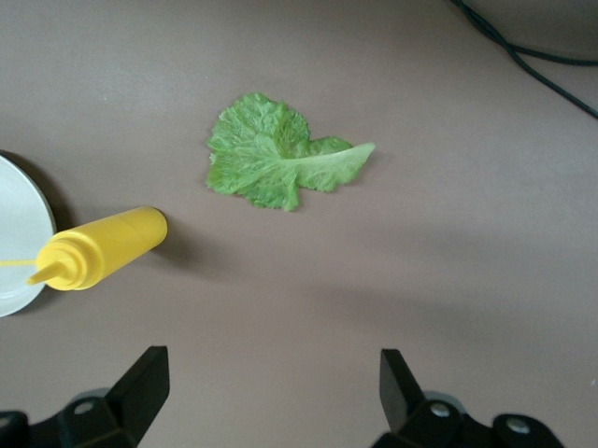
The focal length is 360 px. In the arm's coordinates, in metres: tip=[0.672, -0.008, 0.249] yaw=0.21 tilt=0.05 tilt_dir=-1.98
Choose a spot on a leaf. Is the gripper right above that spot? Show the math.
Leaf: at (264, 156)
Going straight down, the gripper lands at: (295, 244)
Offset right in the image: about -0.030 m
Offset up in the image: about 0.097 m
Image right, in the arm's axes = (cos(yaw), sin(yaw)) = (cos(0.21), sin(0.21)) = (0.978, 0.208)
Image up, in the arm's axes = (-sin(yaw), cos(yaw)) = (-0.208, 0.978)
Move = offset right * image right + offset up * image up = -0.030 * (0.978, 0.208) + 0.097 * (-0.208, 0.978) = (-0.050, 0.089) m
New position = tip + move = (0.672, -0.008) + (-0.050, 0.089) = (0.622, 0.081) m
Distance to move = sqrt((-0.050)^2 + 0.089^2) = 0.102 m
Lined up (within 0.02 m)? 0.102 >= 0.02, so no
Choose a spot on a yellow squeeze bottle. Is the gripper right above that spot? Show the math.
Yellow squeeze bottle: at (81, 254)
Going straight down, the gripper lands at: (295, 244)
Offset right in the image: about -0.153 m
Offset up in the image: about 0.024 m (as if seen from straight overhead; perspective puts the point's pixel below the landing spot)
Image right, in the arm's axes = (cos(yaw), sin(yaw)) = (cos(0.21), sin(0.21)) = (0.978, 0.208)
Image up, in the arm's axes = (-sin(yaw), cos(yaw)) = (-0.208, 0.978)
Move = offset right * image right + offset up * image up = -0.153 * (0.978, 0.208) + 0.024 * (-0.208, 0.978) = (-0.155, -0.008) m
New position = tip + move = (0.672, -0.008) + (-0.155, -0.008) = (0.517, -0.016) m
Distance to move = sqrt((-0.155)^2 + (-0.008)^2) = 0.155 m
Lined up (within 0.02 m)? 0.155 >= 0.02, so no
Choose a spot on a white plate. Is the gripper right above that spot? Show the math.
White plate: at (25, 215)
Going straight down, the gripper lands at: (295, 244)
Offset right in the image: about -0.303 m
Offset up in the image: about 0.037 m
Image right, in the arm's axes = (cos(yaw), sin(yaw)) = (cos(0.21), sin(0.21)) = (0.978, 0.208)
Image up, in the arm's axes = (-sin(yaw), cos(yaw)) = (-0.208, 0.978)
Move = offset right * image right + offset up * image up = -0.303 * (0.978, 0.208) + 0.037 * (-0.208, 0.978) = (-0.304, -0.027) m
New position = tip + move = (0.672, -0.008) + (-0.304, -0.027) = (0.368, -0.035) m
Distance to move = sqrt((-0.304)^2 + (-0.027)^2) = 0.305 m
Lined up (within 0.02 m)? 0.305 >= 0.02, so no
